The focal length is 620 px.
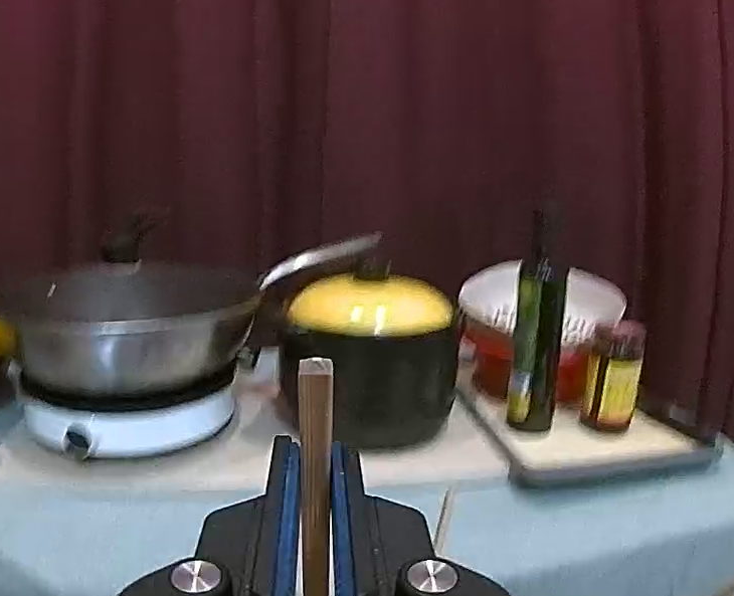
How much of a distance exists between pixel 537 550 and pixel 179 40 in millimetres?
869

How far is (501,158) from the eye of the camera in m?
1.044

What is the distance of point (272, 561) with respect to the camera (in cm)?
8.5

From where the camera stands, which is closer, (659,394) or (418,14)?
(418,14)

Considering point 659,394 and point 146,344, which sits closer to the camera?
point 146,344

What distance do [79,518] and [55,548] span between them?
0.134ft

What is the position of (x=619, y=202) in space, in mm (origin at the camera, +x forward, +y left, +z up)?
(1047, -458, 171)

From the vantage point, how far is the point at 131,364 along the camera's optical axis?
22.33 inches

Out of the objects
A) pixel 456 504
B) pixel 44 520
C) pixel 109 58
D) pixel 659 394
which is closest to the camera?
pixel 44 520

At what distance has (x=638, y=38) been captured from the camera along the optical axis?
98.6 cm

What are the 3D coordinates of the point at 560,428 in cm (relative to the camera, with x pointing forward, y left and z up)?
(72.4, -23.9, -15.9)

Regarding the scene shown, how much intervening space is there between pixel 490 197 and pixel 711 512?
641 millimetres

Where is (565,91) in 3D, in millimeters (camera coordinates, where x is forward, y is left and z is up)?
(991, -346, 353)

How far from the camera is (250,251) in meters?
1.028

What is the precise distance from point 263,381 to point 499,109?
0.604 m

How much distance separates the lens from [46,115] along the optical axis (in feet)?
2.904

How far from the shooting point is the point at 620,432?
2.306 feet

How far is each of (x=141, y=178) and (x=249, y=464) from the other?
0.548m

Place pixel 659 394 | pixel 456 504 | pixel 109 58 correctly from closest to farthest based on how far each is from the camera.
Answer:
pixel 456 504 < pixel 109 58 < pixel 659 394

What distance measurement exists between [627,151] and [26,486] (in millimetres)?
1053

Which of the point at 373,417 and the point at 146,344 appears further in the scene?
the point at 373,417

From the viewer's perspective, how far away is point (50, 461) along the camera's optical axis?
1.927ft

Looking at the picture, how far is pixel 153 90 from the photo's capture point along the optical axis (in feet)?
3.027
